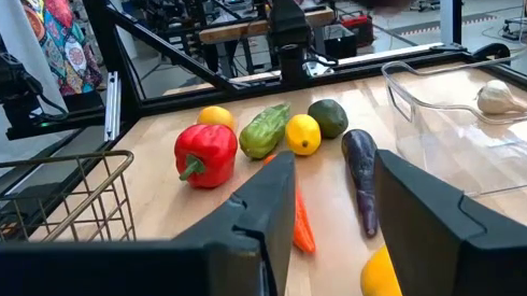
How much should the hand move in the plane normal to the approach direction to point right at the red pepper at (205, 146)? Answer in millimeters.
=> 119 mm left / 129 mm down.
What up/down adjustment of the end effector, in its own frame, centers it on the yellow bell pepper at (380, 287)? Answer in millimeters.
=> 117 mm down.
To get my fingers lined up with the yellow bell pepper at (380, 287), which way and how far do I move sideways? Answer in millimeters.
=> 40 mm right.
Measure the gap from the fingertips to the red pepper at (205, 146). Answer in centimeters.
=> 33.0 cm.
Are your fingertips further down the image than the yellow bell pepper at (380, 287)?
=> No.
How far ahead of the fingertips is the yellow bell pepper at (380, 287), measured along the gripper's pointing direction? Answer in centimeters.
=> 6.3 cm.
